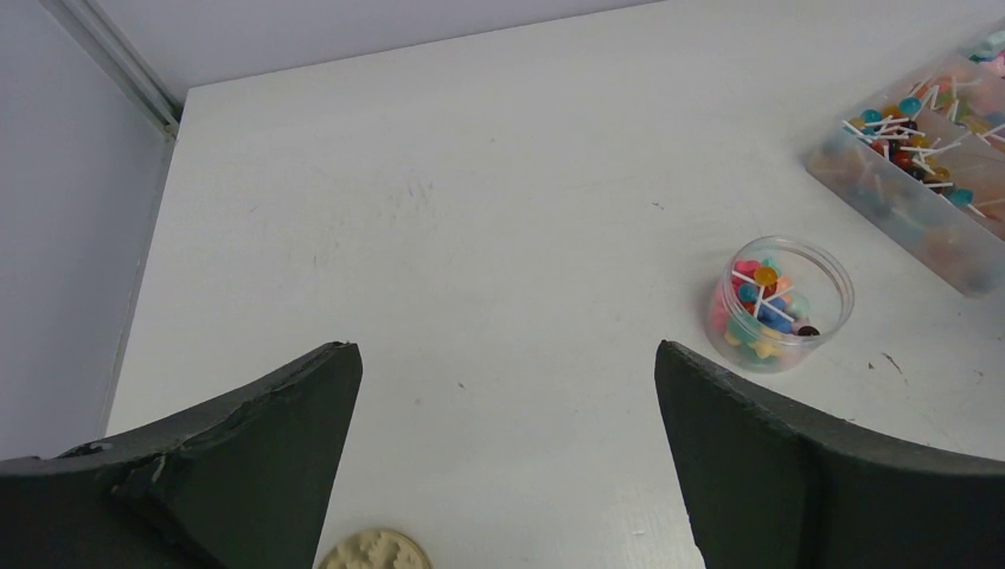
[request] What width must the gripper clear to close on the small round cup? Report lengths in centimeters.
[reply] 10.1
